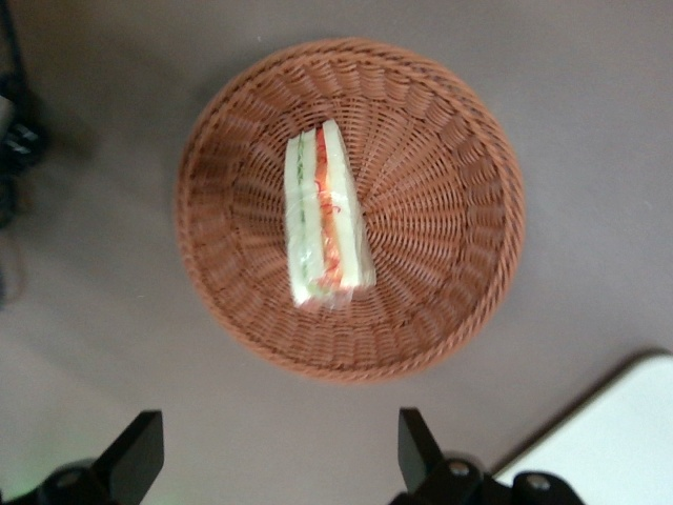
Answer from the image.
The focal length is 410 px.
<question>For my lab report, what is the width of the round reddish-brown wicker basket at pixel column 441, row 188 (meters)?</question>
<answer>approx. 0.29 m</answer>
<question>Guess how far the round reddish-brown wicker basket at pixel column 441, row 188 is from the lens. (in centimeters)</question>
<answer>approx. 36 cm</answer>
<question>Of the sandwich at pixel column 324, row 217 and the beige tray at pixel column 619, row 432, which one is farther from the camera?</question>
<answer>the beige tray</answer>
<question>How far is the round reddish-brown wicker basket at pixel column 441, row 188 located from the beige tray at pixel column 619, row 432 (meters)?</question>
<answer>approx. 0.33 m</answer>
